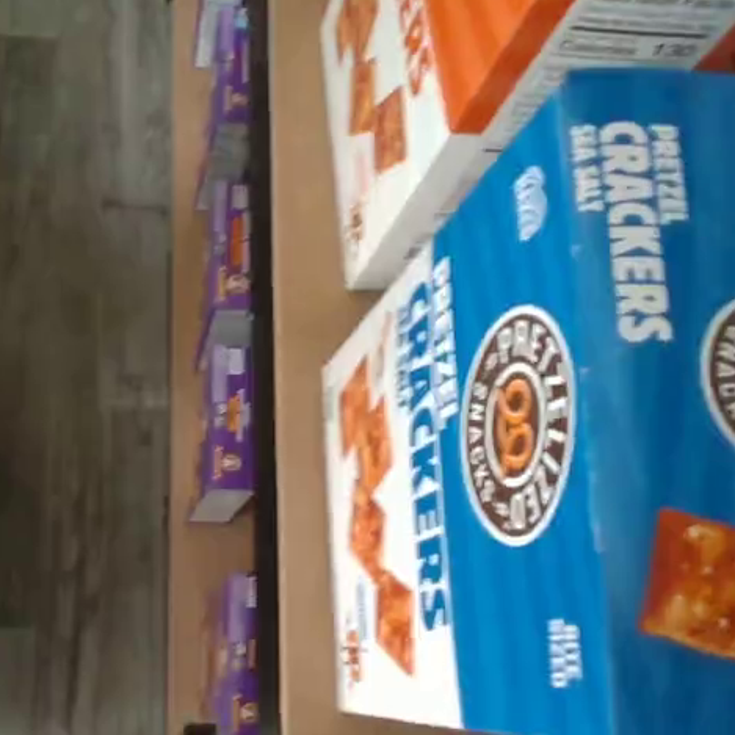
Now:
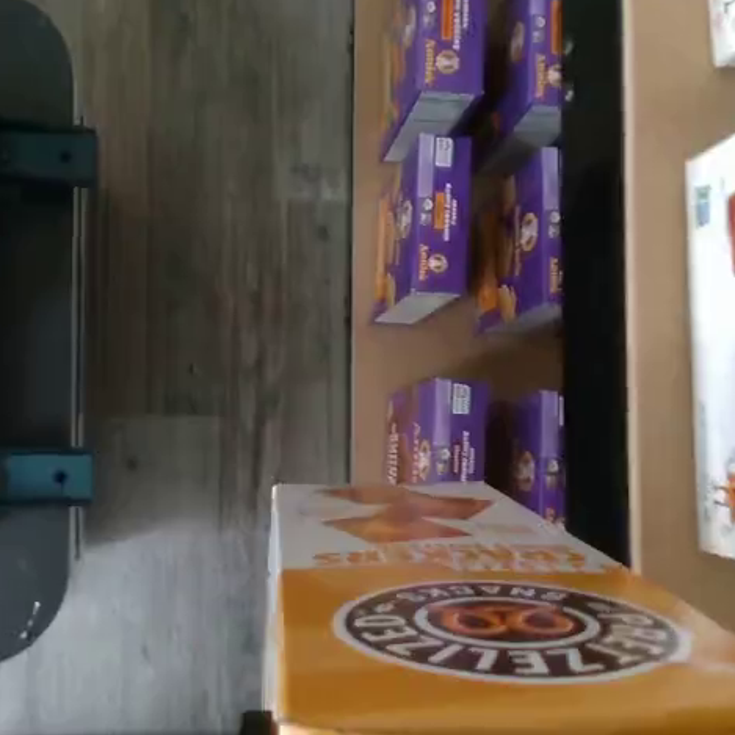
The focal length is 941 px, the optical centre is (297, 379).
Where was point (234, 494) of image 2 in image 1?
[47, 706]
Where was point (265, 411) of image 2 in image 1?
[84, 618]
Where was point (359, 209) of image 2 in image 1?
[175, 416]
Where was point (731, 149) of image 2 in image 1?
[339, 357]
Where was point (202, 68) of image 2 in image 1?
[30, 290]
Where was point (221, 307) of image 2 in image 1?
[42, 514]
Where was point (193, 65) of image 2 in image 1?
[21, 287]
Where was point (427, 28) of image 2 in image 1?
[217, 257]
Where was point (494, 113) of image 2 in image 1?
hidden
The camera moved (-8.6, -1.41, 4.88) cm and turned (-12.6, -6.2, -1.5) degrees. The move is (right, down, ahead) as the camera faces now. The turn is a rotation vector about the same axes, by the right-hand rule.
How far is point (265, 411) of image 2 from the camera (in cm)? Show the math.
Same point in image 1: (84, 618)
Lens distortion: small
Without the rotation = (84, 618) rotated by (12.6, 6.2, 1.5) degrees = (191, 400)
Parallax in x = 191 − 265 = -74 px
Pixels from centre = 191 − 297 = -106 px
Depth = (focal length × move right − pixels from centre × move ahead) / parallax = (941 × (-8.6) − (-106) × 4.88) / (-74) = (-8092.6 − (-517.28)) / (-74) = -7575.32 / (-74) = 102.4 cm
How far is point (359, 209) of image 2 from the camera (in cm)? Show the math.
Same point in image 1: (175, 416)
Lens distortion: small
Without the rotation = (175, 416) rotated by (12.6, 6.2, 1.5) degrees = (279, 206)
Parallax in x = 279 − 359 = -80 px
Pixels from centre = 279 − 297 = -18 px
Depth = (focal length × move right − pixels from centre × move ahead) / parallax = (941 × (-8.6) − (-18) × 4.88) / (-80) = (-8092.6 − (-87.84)) / (-80) = -8004.76 / (-80) = 100.1 cm
